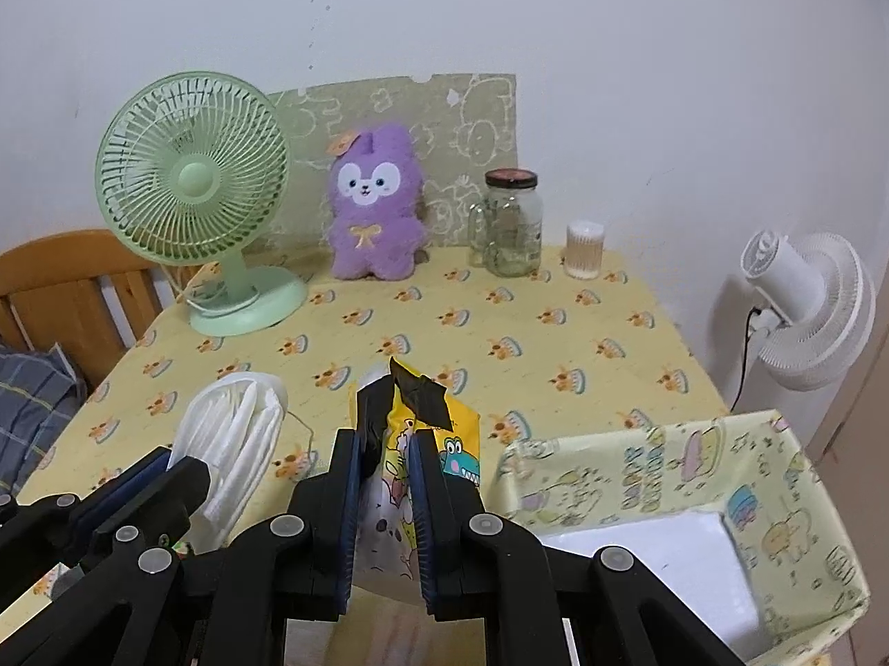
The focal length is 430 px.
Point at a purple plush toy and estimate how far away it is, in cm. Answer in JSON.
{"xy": [377, 231], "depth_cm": 56.1}
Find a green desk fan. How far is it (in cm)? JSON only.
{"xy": [192, 157], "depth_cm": 35.8}
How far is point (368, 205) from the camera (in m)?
0.553
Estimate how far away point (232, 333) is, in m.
0.517
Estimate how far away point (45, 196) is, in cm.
67.8
